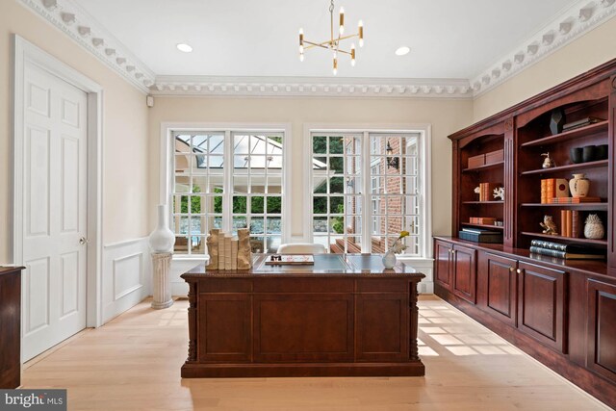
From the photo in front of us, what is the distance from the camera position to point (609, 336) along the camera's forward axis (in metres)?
2.08

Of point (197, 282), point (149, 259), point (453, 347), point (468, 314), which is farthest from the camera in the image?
point (149, 259)

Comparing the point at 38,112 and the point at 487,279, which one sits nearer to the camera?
the point at 38,112

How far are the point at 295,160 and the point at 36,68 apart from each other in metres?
2.95

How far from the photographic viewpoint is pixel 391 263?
8.41 ft

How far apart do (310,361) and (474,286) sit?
2250mm

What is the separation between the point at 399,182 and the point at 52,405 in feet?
14.7

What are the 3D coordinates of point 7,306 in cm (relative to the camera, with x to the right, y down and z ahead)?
(-208, 70, 216)

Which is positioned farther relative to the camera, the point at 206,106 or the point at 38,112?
the point at 206,106

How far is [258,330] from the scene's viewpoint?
7.93 feet

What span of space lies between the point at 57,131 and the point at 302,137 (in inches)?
112

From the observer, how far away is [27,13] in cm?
261

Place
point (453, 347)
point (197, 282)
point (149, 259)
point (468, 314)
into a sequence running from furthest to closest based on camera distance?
point (149, 259)
point (468, 314)
point (453, 347)
point (197, 282)

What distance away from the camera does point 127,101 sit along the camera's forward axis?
406cm

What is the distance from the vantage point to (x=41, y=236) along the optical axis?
2.82 meters

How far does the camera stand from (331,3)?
110 inches

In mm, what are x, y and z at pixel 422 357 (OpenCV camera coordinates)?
(1013, 1350, 2775)

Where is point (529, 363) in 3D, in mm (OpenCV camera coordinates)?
(1911, 1360, 2693)

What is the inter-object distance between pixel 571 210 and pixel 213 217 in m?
4.31

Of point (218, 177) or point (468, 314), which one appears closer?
point (468, 314)

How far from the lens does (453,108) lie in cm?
469

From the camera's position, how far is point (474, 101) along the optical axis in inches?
185

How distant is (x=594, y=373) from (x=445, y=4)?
3.16 metres
